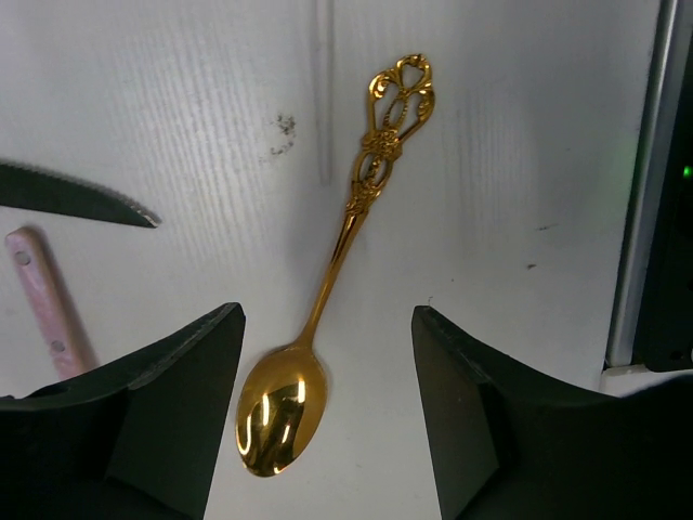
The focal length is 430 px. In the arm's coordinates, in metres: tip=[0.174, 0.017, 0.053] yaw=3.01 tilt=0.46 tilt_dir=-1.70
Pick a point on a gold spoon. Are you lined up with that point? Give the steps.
Gold spoon: pixel (338, 255)
Spot straight below the gripper: (330, 264)
Offset right in the picture: about 0.003 m
Offset up in the picture: about 0.004 m
Picture right, in the arm's axes = (cos(yaw), sin(yaw)) = (cos(3.01), sin(3.01)) = (-0.991, 0.131)
Picture up, in the arm's axes = (-sin(yaw), cos(yaw)) = (-0.131, -0.991)
Move = offset right * picture right + offset up * picture up = 0.003 * (-0.991, 0.131) + 0.004 * (-0.131, -0.991) = (-0.003, -0.004) m
New position = tip + move = (0.174, 0.017) + (-0.003, -0.004) = (0.171, 0.013) m
Distance to move = sqrt((-0.003)^2 + (-0.004)^2) = 0.005 m
Lined up (within 0.02 m)? 0.005 < 0.02, so yes
